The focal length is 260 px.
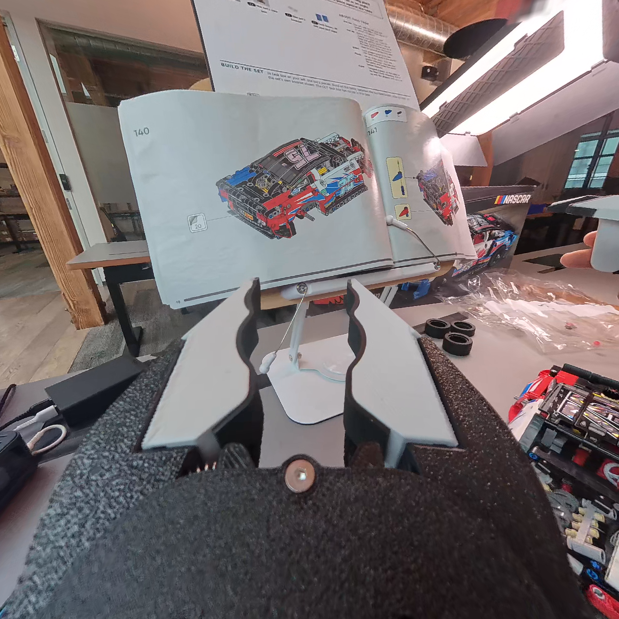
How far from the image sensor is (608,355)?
0.424 m

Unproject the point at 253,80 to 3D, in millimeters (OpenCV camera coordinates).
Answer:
(-59, -241, 273)

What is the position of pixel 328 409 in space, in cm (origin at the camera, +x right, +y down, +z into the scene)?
(2.3, 12.6, 32.5)

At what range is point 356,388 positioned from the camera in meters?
0.075

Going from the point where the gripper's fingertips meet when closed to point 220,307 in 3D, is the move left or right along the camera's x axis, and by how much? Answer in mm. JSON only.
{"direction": "left", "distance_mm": 38}

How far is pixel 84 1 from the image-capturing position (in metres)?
2.320

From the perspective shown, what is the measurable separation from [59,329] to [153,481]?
9.267 feet

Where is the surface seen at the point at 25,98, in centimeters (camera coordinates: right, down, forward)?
(-177.0, -131.6, 161.9)

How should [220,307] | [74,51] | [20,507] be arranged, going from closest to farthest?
[220,307] → [20,507] → [74,51]

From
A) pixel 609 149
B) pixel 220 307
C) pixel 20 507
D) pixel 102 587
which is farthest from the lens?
pixel 609 149

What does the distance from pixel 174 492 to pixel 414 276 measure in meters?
0.318

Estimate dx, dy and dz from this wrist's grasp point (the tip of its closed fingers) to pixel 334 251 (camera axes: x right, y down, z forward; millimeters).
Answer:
(25, -44, 109)

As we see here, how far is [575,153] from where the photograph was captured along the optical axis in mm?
4464

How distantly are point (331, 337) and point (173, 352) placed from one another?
1.376 feet

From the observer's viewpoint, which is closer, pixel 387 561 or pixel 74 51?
pixel 387 561

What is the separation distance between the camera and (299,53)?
30.4cm

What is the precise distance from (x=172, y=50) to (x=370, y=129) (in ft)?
12.401

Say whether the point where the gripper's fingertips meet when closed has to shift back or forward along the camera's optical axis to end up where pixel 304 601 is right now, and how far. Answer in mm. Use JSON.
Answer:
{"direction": "back", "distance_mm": 115}

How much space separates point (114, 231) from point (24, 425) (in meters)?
3.643

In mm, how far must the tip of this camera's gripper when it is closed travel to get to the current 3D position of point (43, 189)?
2454

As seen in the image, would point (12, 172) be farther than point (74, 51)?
No

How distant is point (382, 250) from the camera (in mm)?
275

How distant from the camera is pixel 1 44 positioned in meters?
1.467

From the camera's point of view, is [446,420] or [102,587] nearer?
[102,587]

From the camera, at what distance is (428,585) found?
0.129 feet

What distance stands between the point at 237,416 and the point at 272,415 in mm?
275

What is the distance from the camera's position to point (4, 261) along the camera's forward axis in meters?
4.094
